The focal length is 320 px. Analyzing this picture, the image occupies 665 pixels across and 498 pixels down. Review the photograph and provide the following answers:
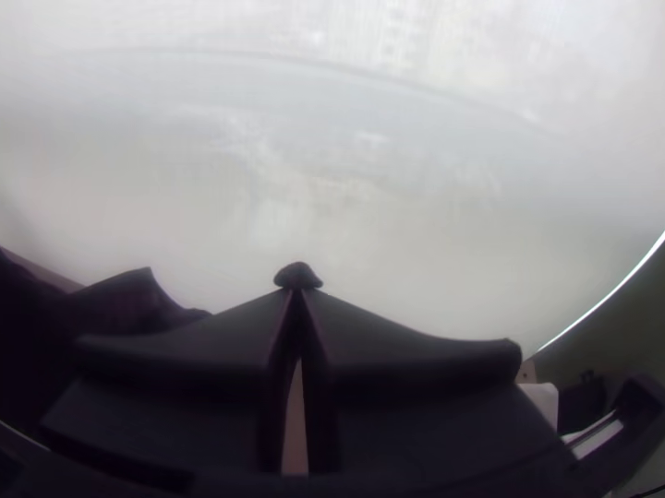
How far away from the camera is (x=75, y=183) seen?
353 millimetres

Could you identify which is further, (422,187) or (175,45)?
(422,187)

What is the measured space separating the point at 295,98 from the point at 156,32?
0.186 m

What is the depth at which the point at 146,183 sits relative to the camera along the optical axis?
1.167ft

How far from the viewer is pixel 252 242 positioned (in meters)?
0.391

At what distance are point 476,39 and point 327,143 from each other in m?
0.212

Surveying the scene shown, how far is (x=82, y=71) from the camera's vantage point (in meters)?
0.268

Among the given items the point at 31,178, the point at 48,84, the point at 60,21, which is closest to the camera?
the point at 60,21

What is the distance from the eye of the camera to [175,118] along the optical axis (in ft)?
1.039

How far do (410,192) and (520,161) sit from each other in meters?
0.159

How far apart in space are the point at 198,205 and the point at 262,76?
180mm

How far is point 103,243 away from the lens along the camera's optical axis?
14.02 inches

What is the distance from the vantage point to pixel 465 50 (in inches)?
10.75

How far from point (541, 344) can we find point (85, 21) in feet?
3.330

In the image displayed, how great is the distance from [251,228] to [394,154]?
0.648ft

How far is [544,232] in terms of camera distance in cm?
40.3

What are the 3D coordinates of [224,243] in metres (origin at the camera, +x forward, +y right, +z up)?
(0.384, -0.135, 0.005)

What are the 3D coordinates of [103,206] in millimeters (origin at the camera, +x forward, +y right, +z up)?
(371, -330, 54)

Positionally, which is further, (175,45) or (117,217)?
(117,217)

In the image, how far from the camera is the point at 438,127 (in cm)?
33.1

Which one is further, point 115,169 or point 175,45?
point 115,169

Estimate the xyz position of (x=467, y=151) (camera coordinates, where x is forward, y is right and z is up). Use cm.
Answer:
(34.6, 16.6, 11.2)

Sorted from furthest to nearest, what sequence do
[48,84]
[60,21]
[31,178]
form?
[31,178] → [48,84] → [60,21]
